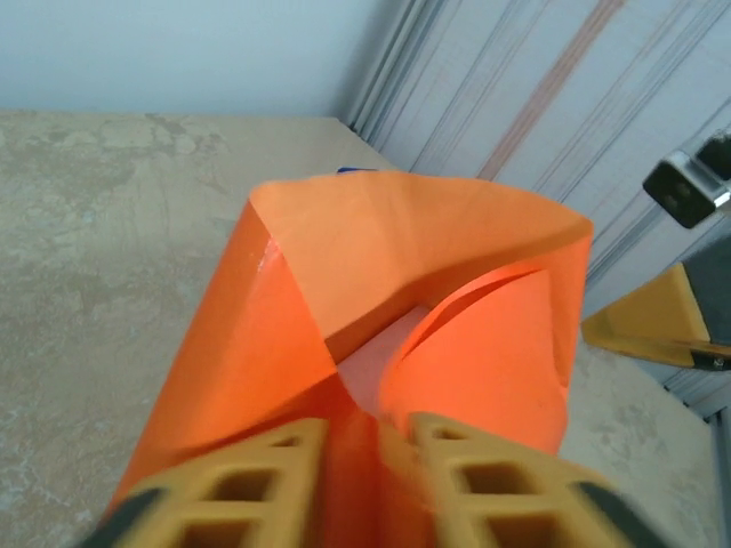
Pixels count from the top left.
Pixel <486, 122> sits 27.8 in from the camera.
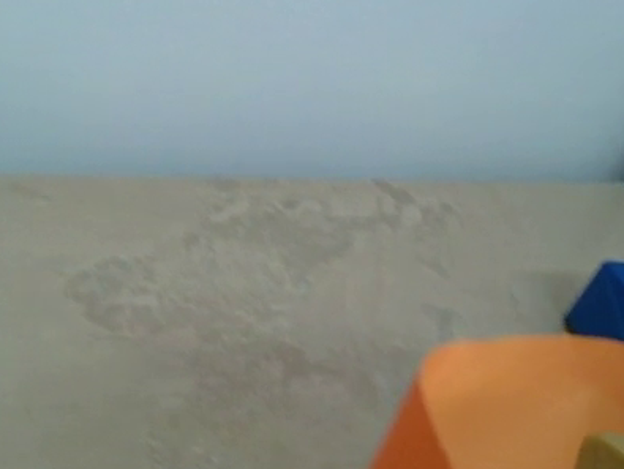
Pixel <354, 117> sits 26.1 in from the camera.
